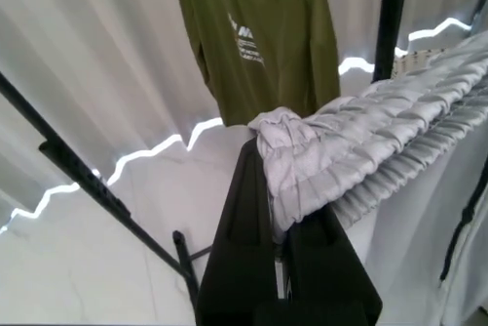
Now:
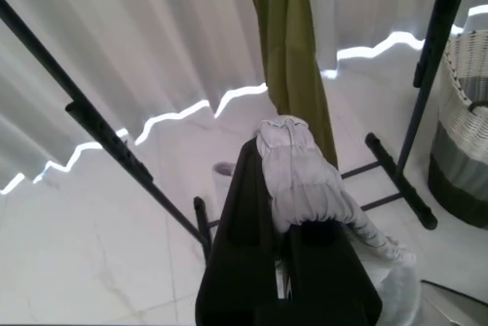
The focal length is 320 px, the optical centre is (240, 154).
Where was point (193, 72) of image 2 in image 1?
[162, 108]
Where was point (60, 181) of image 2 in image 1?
[29, 229]
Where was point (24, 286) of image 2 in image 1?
out of view
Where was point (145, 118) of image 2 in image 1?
[117, 158]
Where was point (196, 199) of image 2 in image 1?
[175, 233]
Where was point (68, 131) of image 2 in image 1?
[36, 176]
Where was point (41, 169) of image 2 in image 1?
[7, 218]
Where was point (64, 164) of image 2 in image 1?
[32, 210]
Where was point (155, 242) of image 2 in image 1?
[135, 282]
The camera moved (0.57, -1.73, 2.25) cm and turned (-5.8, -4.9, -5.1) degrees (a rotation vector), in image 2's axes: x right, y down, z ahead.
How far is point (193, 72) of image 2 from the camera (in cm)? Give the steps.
In image 1: (162, 108)
Lens distortion: small
With the camera's turn undone = (162, 108) rotated by (5.8, 4.9, 5.1) degrees = (195, 70)
Shift in x = 195 - 193 = 2 px, too small to triangulate
Depth by eye ≈ 138.0 cm
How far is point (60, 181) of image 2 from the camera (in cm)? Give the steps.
In image 1: (29, 229)
Lens distortion: small
With the camera's turn undone = (29, 229) rotated by (5.8, 4.9, 5.1) degrees = (65, 176)
Shift in x = 65 - 60 = 5 px, too small to triangulate
Depth by eye ≈ 149.1 cm
